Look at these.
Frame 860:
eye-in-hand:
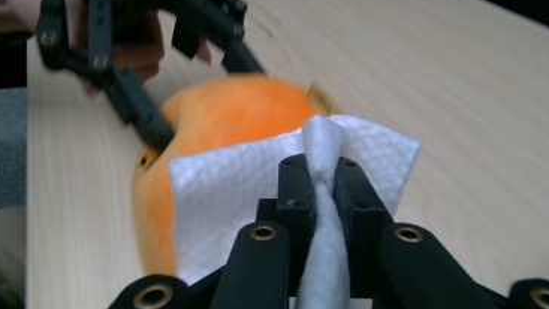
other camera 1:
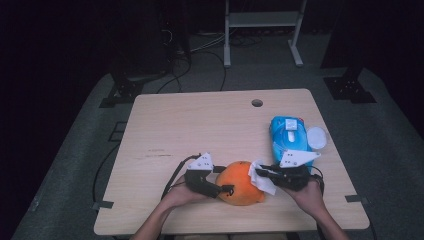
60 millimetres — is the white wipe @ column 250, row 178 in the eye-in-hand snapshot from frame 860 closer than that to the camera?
no
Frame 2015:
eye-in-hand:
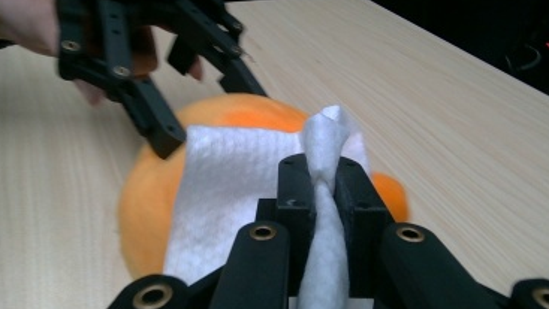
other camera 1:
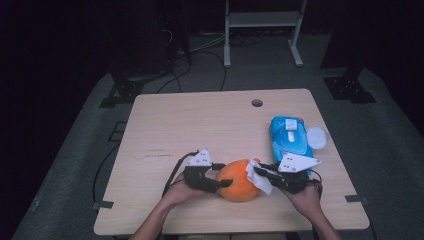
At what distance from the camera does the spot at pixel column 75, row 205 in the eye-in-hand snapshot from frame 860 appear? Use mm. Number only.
229
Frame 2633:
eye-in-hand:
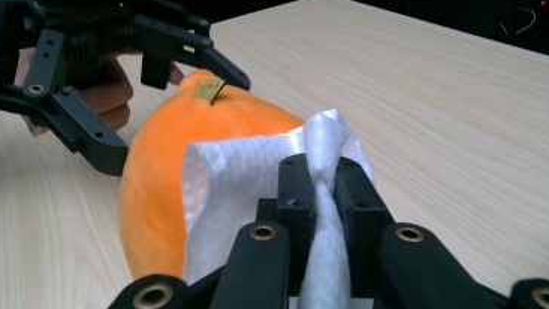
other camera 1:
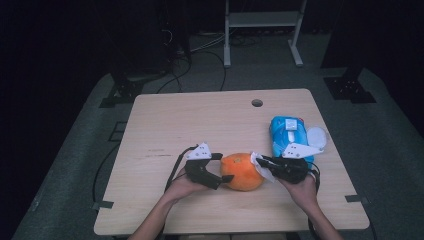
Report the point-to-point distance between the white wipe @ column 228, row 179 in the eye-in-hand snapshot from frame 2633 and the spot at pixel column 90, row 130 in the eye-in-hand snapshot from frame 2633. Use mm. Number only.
86
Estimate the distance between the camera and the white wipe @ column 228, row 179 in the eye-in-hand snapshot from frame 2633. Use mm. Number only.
99
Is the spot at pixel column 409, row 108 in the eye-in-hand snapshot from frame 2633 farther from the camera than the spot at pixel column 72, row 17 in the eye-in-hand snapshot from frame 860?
yes
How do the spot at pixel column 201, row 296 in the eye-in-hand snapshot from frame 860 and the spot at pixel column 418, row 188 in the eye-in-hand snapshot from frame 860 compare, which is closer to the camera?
spot at pixel column 201, row 296 in the eye-in-hand snapshot from frame 860
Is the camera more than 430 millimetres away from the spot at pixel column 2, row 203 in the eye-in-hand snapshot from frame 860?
yes
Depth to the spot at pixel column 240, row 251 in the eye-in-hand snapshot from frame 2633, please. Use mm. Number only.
63
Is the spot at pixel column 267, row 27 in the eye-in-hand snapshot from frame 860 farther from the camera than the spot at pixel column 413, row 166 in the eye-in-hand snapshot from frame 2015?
yes
